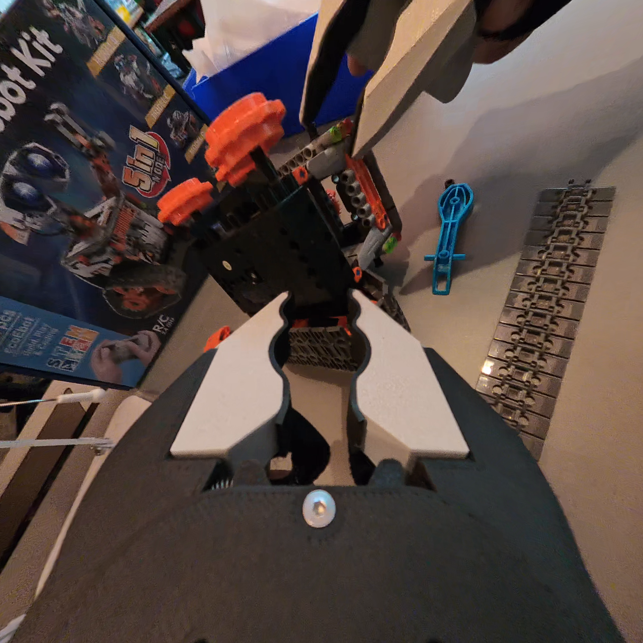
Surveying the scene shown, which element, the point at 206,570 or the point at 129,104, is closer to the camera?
the point at 206,570

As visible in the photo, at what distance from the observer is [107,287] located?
283 millimetres

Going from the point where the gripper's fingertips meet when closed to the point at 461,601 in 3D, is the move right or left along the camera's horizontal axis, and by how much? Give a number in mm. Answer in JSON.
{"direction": "right", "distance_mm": 20}

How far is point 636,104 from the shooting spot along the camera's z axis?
7.42 inches

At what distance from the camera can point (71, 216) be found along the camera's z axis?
24.7 cm

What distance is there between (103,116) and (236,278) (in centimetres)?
22.8

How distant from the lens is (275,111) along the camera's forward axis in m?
0.113

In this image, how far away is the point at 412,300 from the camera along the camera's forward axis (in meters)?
0.214

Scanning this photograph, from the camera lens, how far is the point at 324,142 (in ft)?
0.487

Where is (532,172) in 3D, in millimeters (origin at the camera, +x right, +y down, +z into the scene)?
(161, -114, 206)

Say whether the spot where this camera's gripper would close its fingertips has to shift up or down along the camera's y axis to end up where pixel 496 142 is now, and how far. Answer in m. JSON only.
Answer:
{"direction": "up", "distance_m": 0.137}

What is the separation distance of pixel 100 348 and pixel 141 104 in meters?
0.250

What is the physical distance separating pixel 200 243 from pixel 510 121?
274 mm

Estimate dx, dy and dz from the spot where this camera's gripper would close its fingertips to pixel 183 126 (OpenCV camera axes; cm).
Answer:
(-14.7, -19.2, 13.5)

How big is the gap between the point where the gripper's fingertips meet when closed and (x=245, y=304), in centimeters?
5.6

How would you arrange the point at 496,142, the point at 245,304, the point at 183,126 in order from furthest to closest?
the point at 183,126 > the point at 496,142 > the point at 245,304

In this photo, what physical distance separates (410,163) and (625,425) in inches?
10.01

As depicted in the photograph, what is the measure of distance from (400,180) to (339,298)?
183 mm

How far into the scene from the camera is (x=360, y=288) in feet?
0.559

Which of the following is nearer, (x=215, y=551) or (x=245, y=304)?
(x=215, y=551)

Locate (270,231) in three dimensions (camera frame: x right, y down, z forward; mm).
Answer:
(-24, -43, 129)

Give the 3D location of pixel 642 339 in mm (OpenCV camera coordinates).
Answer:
(172, 9, 145)

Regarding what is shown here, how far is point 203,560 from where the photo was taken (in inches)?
1.69

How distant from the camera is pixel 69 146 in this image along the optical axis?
233mm

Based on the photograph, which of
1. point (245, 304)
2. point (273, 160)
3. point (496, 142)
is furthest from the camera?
point (273, 160)

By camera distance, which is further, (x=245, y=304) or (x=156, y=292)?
(x=156, y=292)

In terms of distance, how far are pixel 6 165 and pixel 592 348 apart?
1.410 feet
